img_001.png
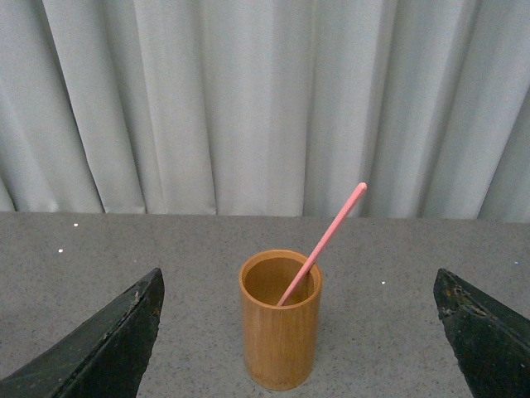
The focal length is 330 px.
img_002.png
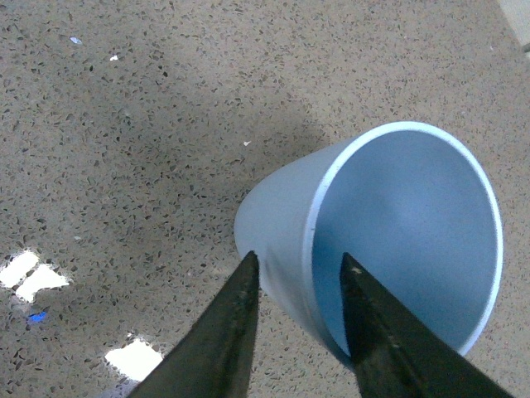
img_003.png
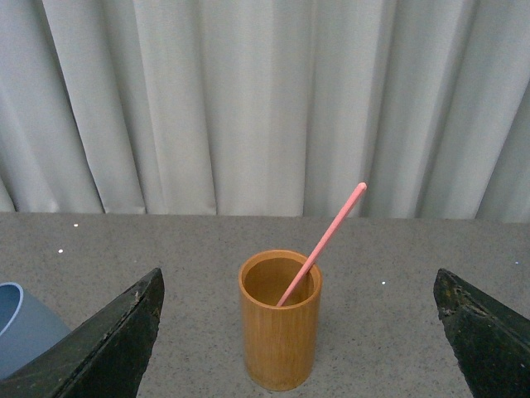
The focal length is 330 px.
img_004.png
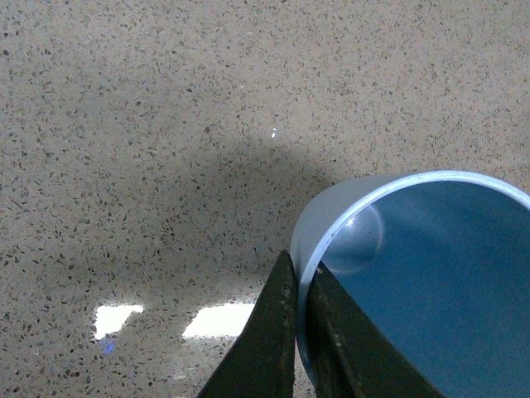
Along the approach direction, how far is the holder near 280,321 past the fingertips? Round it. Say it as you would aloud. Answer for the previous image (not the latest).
thirteen centimetres
